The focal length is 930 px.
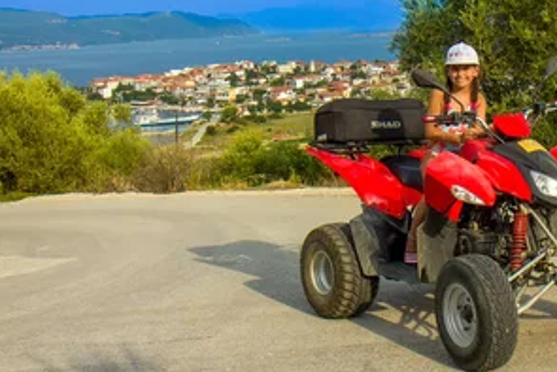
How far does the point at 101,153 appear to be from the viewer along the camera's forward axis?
23.5 meters

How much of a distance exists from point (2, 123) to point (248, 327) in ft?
54.2

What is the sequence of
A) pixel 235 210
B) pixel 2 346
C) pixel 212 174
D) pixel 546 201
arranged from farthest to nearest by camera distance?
pixel 212 174
pixel 235 210
pixel 2 346
pixel 546 201

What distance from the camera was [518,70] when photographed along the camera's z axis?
17.8m

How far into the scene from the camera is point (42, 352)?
6.41 m

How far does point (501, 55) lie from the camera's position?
18067 millimetres

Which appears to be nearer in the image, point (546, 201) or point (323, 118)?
point (546, 201)

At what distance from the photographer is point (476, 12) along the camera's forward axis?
58.9ft

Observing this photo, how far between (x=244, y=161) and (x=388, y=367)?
16123 mm

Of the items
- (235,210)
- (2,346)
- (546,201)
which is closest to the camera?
(546,201)

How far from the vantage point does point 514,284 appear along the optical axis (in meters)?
5.69

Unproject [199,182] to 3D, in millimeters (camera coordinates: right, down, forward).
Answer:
(-1693, -92, 20459)

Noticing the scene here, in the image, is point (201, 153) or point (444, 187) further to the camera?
point (201, 153)

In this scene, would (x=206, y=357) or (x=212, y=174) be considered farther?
(x=212, y=174)

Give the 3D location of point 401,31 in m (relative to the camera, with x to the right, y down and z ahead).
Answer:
(2.67, -3.38, 19.99)

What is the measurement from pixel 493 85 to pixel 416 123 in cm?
1153

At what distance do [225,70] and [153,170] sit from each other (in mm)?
28607

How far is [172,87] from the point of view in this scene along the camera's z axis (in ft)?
129

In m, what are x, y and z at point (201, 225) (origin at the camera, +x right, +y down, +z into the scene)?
(-1.05, 0.54, 13.00)

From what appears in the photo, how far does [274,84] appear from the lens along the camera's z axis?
3998 centimetres

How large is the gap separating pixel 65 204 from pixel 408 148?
11.3 metres

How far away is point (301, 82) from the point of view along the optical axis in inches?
1481

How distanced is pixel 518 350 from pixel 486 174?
1.14 meters
